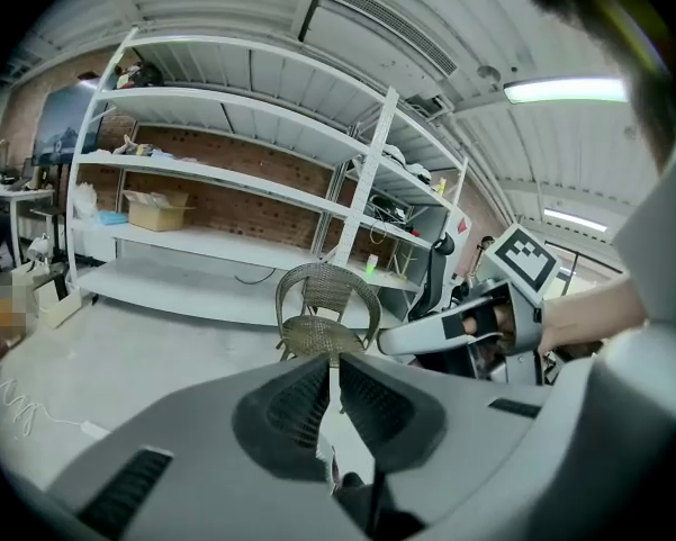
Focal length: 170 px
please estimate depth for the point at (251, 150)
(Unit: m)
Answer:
1.187 meters
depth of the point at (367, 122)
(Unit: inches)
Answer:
48.6 inches
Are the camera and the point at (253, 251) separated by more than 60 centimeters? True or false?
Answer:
True
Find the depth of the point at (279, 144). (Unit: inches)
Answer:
46.9 inches
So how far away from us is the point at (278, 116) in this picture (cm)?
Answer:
70.2 centimeters
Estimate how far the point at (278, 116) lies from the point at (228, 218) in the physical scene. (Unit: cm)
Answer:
97.3 centimeters
